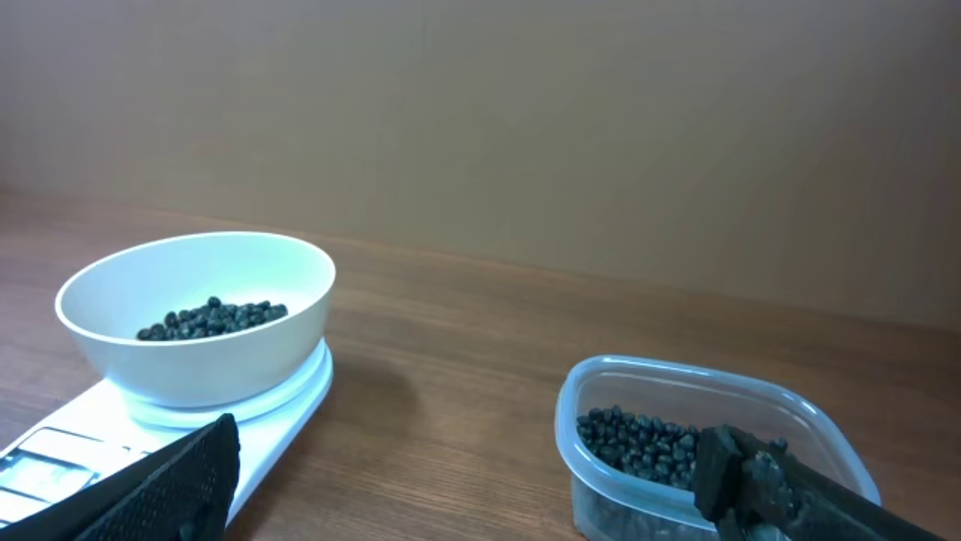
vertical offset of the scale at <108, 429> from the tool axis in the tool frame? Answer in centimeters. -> Shift 14.8 centimeters down.
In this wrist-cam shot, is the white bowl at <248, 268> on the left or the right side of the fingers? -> The answer is left.
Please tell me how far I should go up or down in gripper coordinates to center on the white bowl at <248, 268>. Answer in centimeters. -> Move the gripper 9.7 centimeters down.
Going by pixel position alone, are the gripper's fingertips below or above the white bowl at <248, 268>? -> The gripper's fingertips appear below the white bowl at <248, 268> in the 2D image.
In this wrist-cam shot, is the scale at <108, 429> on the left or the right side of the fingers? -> The answer is left.
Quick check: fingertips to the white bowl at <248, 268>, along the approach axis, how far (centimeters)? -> 29.8 centimeters more.
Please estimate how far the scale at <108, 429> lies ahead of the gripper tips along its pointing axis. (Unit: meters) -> The scale at <108, 429>: 0.163 meters.
